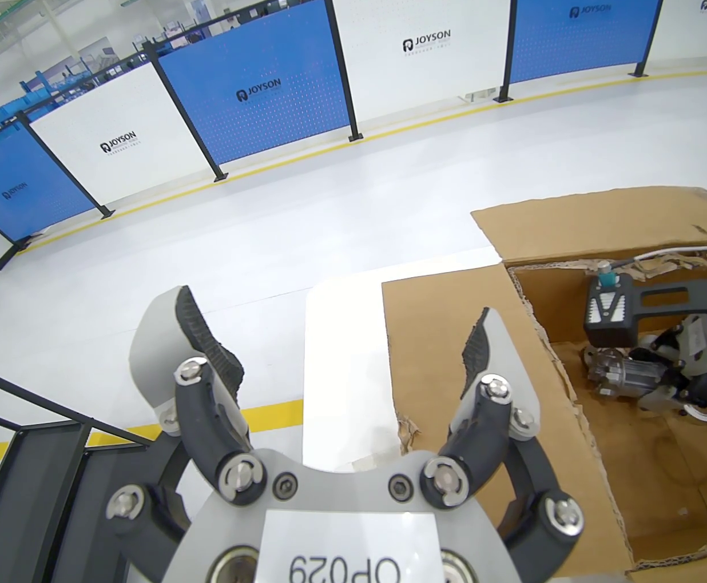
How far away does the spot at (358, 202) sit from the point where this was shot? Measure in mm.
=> The spot at (358, 202) sits about 1933mm away.
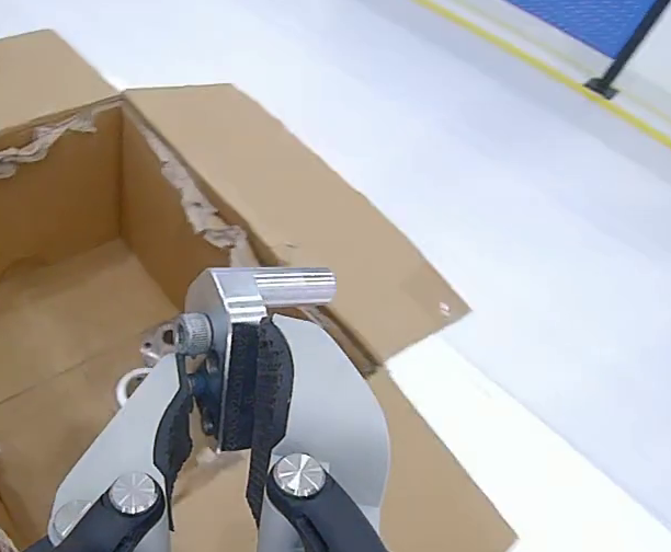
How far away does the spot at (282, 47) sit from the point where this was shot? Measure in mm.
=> The spot at (282, 47) sits about 2210mm away.
